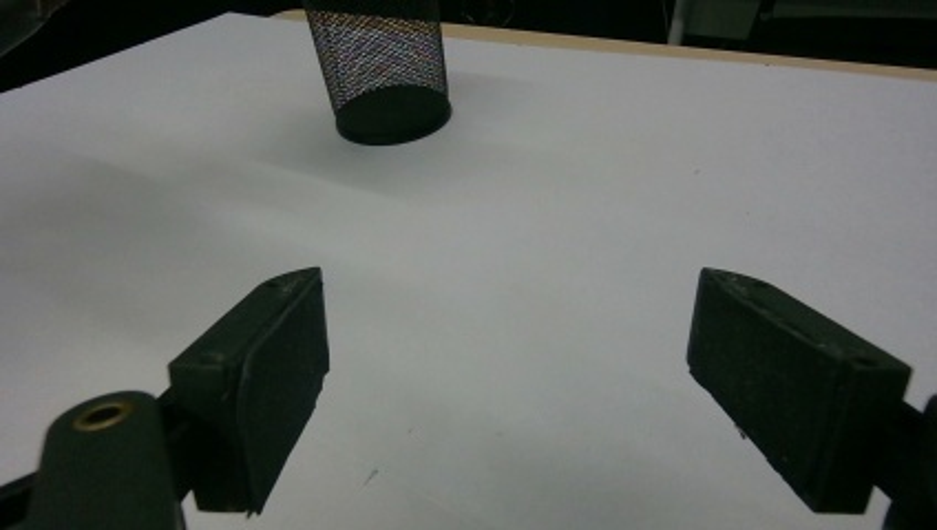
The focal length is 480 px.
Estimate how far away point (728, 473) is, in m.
0.148
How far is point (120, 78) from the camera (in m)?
0.450
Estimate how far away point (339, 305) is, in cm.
21.5
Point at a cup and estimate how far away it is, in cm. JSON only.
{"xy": [376, 36], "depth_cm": 27.2}
